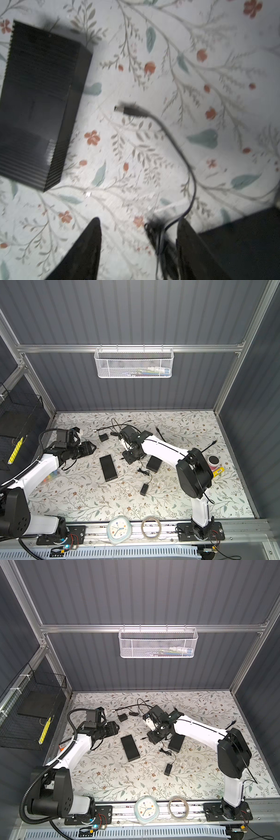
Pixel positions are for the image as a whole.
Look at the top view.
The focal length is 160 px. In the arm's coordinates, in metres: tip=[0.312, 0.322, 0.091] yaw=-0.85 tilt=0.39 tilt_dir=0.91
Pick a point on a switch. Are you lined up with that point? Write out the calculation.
Switch: at (39, 104)
Going straight down, the gripper lands at: (143, 177)
Offset right in the picture ≈ -0.097 m
Offset up in the picture ≈ 0.075 m
Picture right, in the arm's axes = (cos(yaw), sin(yaw)) = (cos(-0.85), sin(-0.85)) = (0.660, -0.751)
Picture up, in the arm's axes = (-sin(yaw), cos(yaw)) = (0.751, 0.660)
Move = offset right * picture right + offset up * picture up = -0.097 * (0.660, -0.751) + 0.075 * (0.751, 0.660) = (-0.008, 0.122) m
Target = tip + move = (0.312, 0.322) + (-0.008, 0.122) = (0.304, 0.444) m
Length of the move = sqrt((-0.008)^2 + 0.122^2) = 0.122 m
Lined up (within 0.02 m)? 0.122 >= 0.02, so no
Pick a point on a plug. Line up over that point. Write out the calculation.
Plug: at (124, 108)
Going straight down, the gripper lands at: (143, 177)
Offset right in the picture ≈ -0.020 m
Offset up in the picture ≈ 0.072 m
Picture right, in the arm's axes = (cos(yaw), sin(yaw)) = (cos(-0.85), sin(-0.85)) = (0.660, -0.751)
Picture up, in the arm's axes = (-sin(yaw), cos(yaw)) = (0.751, 0.660)
Move = offset right * picture right + offset up * picture up = -0.020 * (0.660, -0.751) + 0.072 * (0.751, 0.660) = (0.041, 0.063) m
Target = tip + move = (0.312, 0.322) + (0.041, 0.063) = (0.353, 0.385) m
Length of the move = sqrt(0.041^2 + 0.063^2) = 0.075 m
Already lined up (within 0.02 m)? 0.075 >= 0.02, so no
